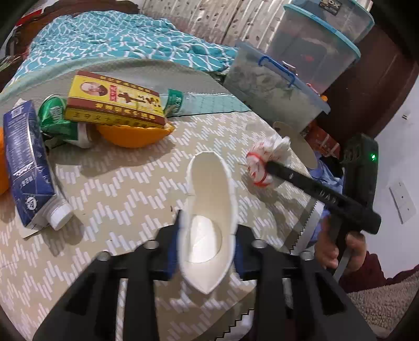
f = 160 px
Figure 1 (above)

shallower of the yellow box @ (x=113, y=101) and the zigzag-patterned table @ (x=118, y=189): yellow box
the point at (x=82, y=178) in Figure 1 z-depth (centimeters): 14
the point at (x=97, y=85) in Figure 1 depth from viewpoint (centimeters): 12
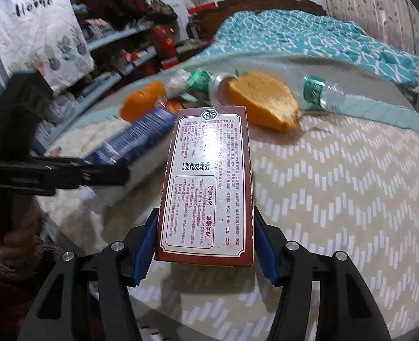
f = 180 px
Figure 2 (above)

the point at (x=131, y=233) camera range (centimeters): 9
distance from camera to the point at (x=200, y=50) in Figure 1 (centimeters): 69
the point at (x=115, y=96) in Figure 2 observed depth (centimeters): 61
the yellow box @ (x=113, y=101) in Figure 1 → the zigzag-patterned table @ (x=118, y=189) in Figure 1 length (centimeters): 10
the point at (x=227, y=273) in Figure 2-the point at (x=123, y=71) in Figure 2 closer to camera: point at (x=227, y=273) in Figure 2
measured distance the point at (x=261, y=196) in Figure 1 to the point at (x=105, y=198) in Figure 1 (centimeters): 22
